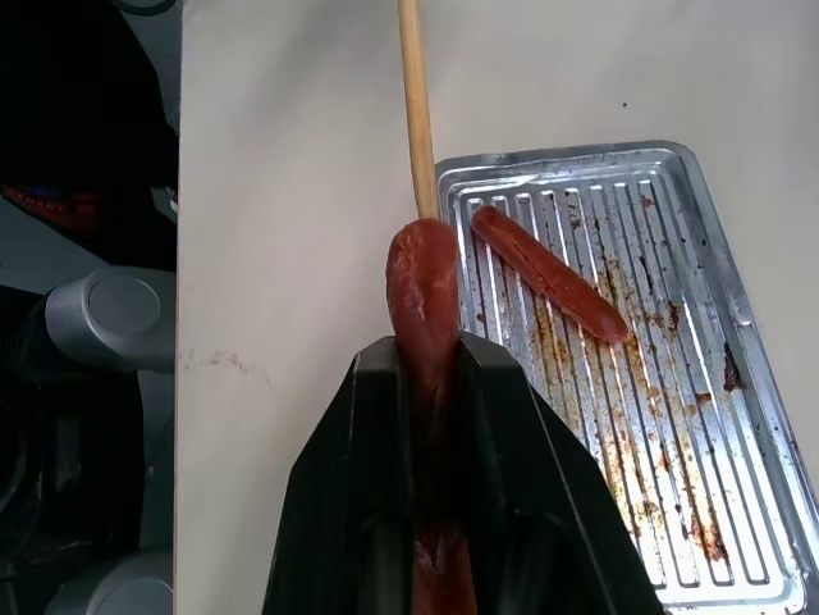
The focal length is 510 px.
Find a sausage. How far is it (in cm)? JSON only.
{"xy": [541, 269], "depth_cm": 23.7}
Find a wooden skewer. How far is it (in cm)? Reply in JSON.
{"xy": [422, 160], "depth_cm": 11.4}
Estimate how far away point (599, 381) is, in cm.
22.8
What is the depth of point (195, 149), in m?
0.306
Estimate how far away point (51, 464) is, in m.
0.327
